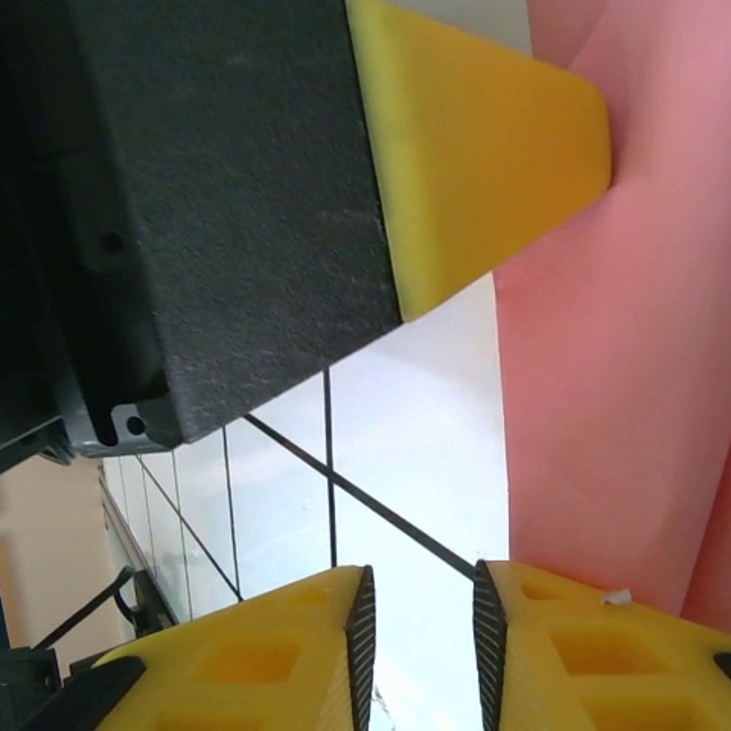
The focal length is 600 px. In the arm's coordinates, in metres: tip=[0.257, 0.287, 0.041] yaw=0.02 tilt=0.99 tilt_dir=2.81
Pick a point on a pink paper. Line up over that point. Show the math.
Pink paper: at (631, 312)
Where the gripper would land: (536, 550)
Offset right in the image ≈ 0.017 m
Offset up in the image ≈ 0.043 m
Image right, in the arm's axes = (cos(yaw), sin(yaw)) = (cos(0.02), sin(0.02)) = (1.000, 0.020)
Image up, in the arm's axes = (-sin(yaw), cos(yaw)) = (-0.020, 1.000)
Move = offset right * image right + offset up * image up = 0.017 * (1.000, 0.020) + 0.043 * (-0.020, 1.000) = (0.016, 0.043) m
Goal = tip + move = (0.257, 0.287) + (0.016, 0.043) = (0.273, 0.330) m
Distance to move = sqrt(0.016^2 + 0.043^2) = 0.046 m
Lined up already (within 0.02 m)? 0.046 >= 0.02, so no
